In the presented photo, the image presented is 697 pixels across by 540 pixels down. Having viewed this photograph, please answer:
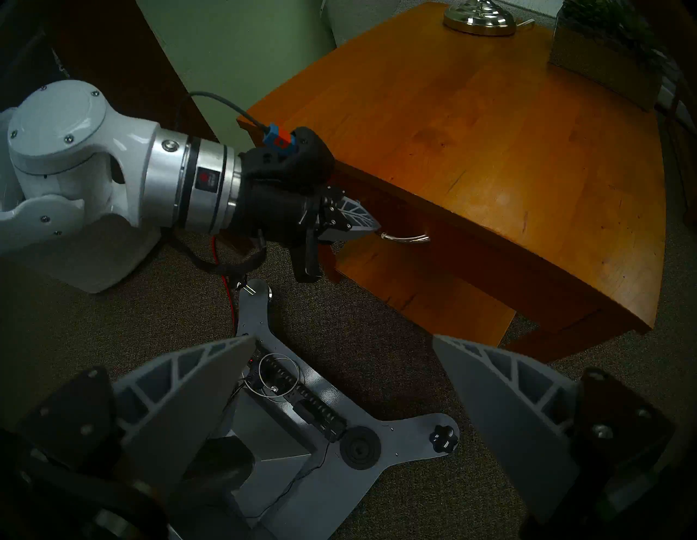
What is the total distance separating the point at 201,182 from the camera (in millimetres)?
176

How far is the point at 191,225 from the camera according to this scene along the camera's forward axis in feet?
0.637

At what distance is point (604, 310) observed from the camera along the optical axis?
19.6cm

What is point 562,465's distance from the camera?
0.149ft

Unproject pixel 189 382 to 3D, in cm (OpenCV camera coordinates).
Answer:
(-4.4, 3.3, 7.0)

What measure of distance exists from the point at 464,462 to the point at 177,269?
1215 millimetres

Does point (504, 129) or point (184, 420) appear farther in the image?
point (504, 129)

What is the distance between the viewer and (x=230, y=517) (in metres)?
0.479

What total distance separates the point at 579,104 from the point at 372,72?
0.306 meters

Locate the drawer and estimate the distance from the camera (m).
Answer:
[471,245], 0.266 m

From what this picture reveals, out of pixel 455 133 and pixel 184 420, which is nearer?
pixel 184 420

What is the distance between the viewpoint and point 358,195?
339mm

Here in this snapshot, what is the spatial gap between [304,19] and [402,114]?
0.759 m

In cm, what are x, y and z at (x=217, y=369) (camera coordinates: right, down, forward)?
(-4.1, 3.3, 8.3)

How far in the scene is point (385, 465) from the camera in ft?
1.873

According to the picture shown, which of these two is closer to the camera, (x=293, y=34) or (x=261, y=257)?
(x=261, y=257)

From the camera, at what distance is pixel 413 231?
320 mm

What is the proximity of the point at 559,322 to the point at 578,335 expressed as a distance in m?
0.026
